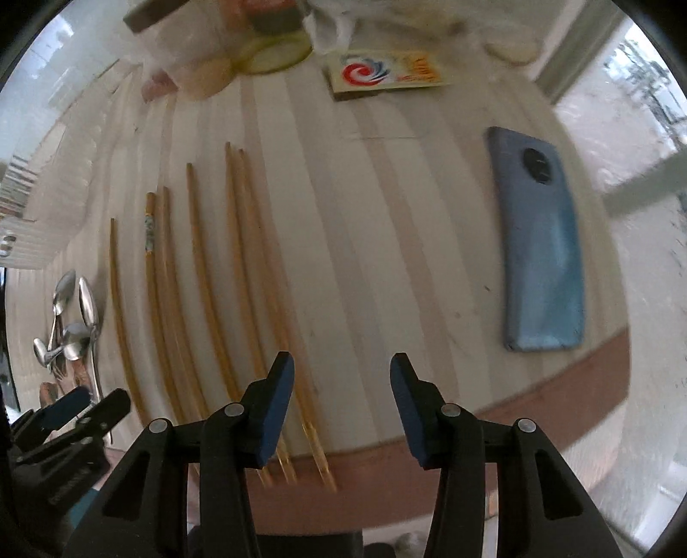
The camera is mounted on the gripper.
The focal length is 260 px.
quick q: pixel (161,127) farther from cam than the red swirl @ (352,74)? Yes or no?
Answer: Yes
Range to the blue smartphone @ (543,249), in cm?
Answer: 12.0 cm
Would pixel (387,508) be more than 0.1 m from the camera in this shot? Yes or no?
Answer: Yes
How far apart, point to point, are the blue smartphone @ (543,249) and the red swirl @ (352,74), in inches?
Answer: 6.6 in
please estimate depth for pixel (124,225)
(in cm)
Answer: 15.5 cm
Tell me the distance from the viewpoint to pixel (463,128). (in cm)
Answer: 13.6 cm
